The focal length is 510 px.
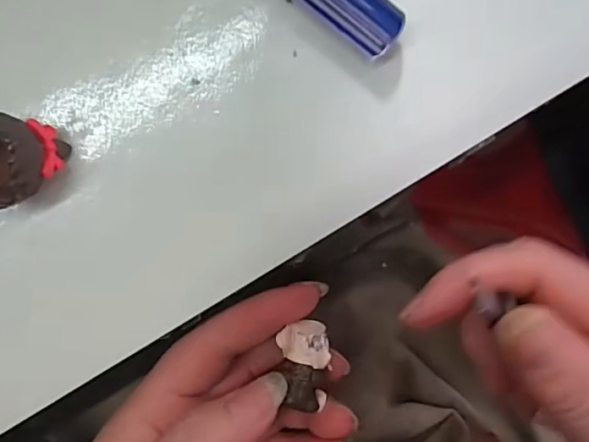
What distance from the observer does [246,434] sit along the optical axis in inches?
6.34

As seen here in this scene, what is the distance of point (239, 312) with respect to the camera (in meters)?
0.184

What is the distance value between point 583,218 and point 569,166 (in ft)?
0.168

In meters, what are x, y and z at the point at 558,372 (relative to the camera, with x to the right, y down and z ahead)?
(0.073, 0.042, 0.141)

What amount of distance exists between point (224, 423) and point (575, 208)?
0.425 m

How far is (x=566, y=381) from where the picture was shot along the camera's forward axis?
0.142 meters

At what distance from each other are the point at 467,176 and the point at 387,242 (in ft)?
1.162

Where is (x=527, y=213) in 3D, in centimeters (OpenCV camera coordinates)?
(26.1, -0.8, 56.8)

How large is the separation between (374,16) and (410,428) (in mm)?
226

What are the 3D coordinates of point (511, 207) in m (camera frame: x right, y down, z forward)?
(0.249, -0.016, 0.581)

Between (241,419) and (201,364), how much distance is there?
0.099 feet

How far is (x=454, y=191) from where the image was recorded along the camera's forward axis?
0.646m

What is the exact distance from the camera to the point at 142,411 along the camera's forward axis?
181mm

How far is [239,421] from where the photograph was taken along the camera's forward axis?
162 millimetres

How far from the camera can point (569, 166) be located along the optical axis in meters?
0.452

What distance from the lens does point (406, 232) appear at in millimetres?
314

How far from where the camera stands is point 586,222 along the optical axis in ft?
1.516
